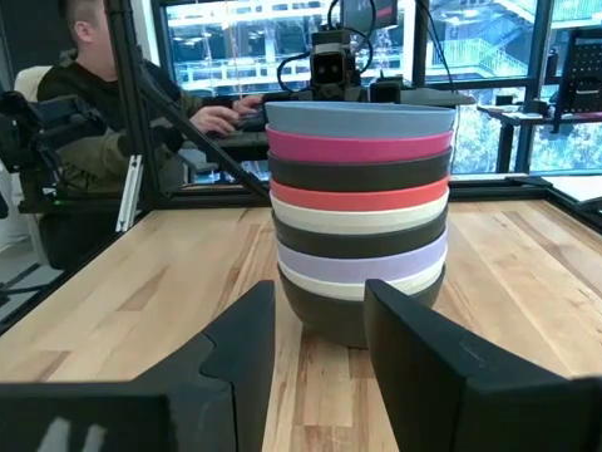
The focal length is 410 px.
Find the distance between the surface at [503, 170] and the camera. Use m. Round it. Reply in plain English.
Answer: From the lens, the surface at [503, 170] is about 2.72 meters away.
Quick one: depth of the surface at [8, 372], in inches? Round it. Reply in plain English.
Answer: The camera is separated from the surface at [8, 372] by 14 inches.
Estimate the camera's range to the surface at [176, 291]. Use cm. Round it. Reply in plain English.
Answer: From the viewpoint of this photo, the surface at [176, 291] is 49 centimeters away.
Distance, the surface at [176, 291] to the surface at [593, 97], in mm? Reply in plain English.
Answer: Straight-line distance, the surface at [176, 291] to the surface at [593, 97]: 2402 millimeters.
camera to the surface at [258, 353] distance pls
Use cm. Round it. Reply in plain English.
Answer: In camera coordinates, the surface at [258, 353] has a depth of 8 centimeters.
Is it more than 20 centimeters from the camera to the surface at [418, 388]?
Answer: Nope
